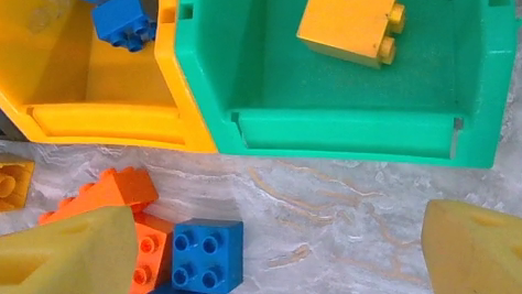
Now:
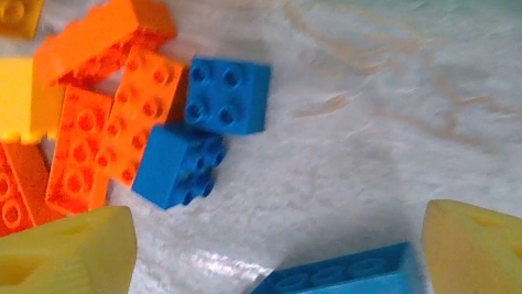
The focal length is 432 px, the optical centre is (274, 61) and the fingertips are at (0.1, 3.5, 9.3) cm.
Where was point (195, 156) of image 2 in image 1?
out of view
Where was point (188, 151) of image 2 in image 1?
out of view
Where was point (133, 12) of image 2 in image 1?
[120, 192]
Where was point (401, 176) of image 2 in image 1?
out of view
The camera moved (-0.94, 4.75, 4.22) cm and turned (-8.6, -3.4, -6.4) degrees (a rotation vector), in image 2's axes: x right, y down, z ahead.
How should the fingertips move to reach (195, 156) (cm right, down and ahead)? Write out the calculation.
Match in image 1: out of view, so can't triangulate
Depth by eye ~ 18.0 cm
Right of the camera = (x - centre x) * depth / focal length = (195 - 274) * 18.0 / 432 = -3.3 cm
Down from the camera = (y - centre y) * depth / focal length = (156 - 61) * 18.0 / 432 = 4.0 cm
From the fingertips = (right, down, depth) - fingertips = (-3.3, 4.0, 18.0) - (0.1, 3.5, 9.3) = (-3.4, 0.5, 8.7) cm
Between the fingers? no
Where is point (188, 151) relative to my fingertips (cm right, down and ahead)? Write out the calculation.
Match in image 1: out of view, so can't triangulate
Depth by eye ~ 18.0 cm
Right of the camera = (x - centre x) * depth / focal length = (188 - 274) * 18.0 / 432 = -3.6 cm
Down from the camera = (y - centre y) * depth / focal length = (151 - 61) * 18.0 / 432 = 3.8 cm
From the fingertips = (right, down, depth) - fingertips = (-3.6, 3.8, 18.0) - (0.1, 3.5, 9.3) = (-3.7, 0.3, 8.7) cm
Between the fingers? no
